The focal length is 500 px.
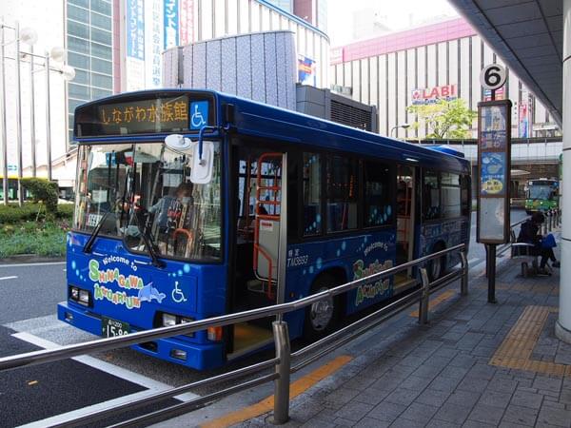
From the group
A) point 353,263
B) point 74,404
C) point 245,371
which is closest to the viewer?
point 245,371

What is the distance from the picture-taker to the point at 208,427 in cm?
354

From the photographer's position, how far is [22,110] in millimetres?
35062

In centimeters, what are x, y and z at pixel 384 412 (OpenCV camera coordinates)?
(74, 147, 371)

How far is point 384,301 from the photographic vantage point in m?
8.27

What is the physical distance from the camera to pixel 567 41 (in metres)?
5.20

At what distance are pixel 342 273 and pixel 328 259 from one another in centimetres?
51

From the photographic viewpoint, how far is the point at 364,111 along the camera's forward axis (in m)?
18.3

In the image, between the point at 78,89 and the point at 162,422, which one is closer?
the point at 162,422

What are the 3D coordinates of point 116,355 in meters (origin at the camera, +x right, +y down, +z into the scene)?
(-1.81, 1.51, 5.36)

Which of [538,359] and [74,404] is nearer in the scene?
[74,404]

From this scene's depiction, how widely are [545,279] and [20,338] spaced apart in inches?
353

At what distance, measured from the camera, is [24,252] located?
496 inches

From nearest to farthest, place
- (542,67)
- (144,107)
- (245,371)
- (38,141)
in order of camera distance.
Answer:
(245,371) → (144,107) → (542,67) → (38,141)

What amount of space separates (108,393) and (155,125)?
97.4 inches

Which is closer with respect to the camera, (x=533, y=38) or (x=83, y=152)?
(x=83, y=152)

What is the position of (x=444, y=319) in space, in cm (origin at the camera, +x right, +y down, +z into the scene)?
(209, 138, 657)

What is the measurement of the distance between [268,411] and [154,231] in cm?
195

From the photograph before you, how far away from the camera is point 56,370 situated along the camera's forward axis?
488cm

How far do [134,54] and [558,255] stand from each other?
1535 inches

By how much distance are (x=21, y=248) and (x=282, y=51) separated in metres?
8.76

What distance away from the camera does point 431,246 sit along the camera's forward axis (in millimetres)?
9281

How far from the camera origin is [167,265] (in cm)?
455
